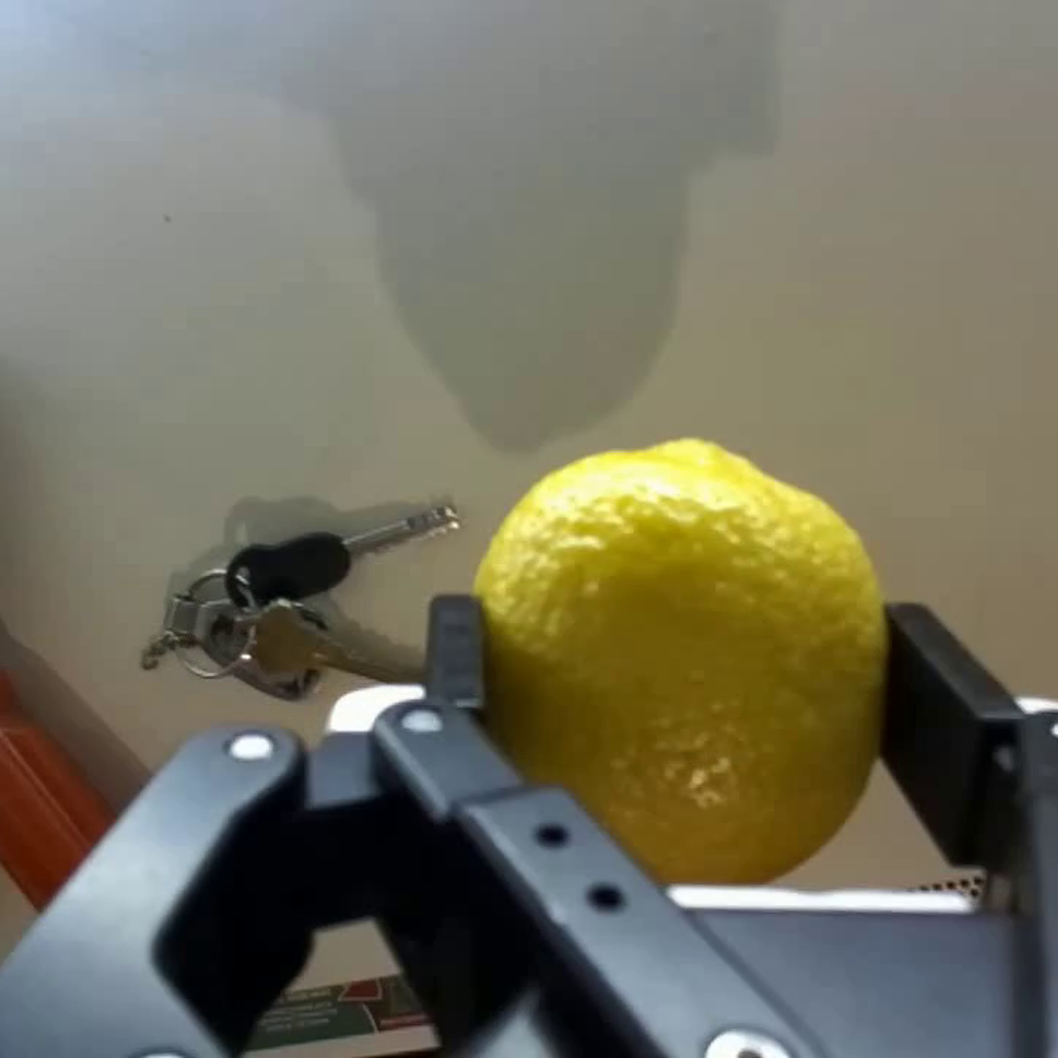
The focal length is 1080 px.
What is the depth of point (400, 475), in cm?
27.7
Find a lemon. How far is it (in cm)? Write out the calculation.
Location: (678, 582)
Endpoints: (511, 513), (865, 785)
Span in pixels = √((865 - 511)² + (785 - 513)²) = 446 px
Actual span ≈ 6.4 cm
Distance = focal length × actual span / span in pixels = 1080 × 6.4 / 446 = 15.5 cm
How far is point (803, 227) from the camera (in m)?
0.253
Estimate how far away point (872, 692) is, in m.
0.153
